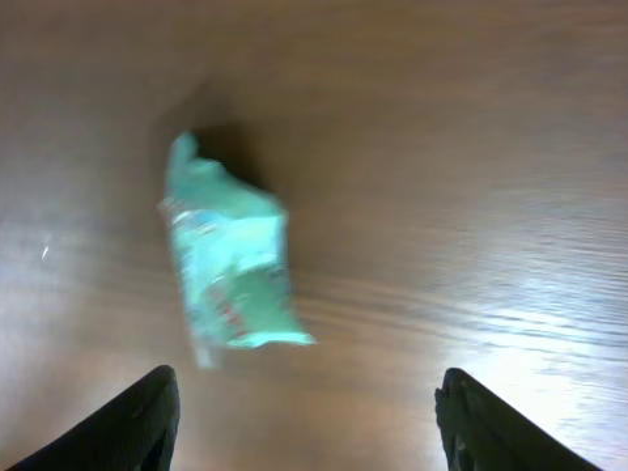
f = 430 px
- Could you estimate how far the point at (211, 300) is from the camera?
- 21.5 cm
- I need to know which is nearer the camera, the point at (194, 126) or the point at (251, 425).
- the point at (194, 126)
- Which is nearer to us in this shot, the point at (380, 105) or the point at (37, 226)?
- the point at (380, 105)
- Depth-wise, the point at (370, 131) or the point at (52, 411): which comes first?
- the point at (370, 131)
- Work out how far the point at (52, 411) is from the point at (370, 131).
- 34.9 cm
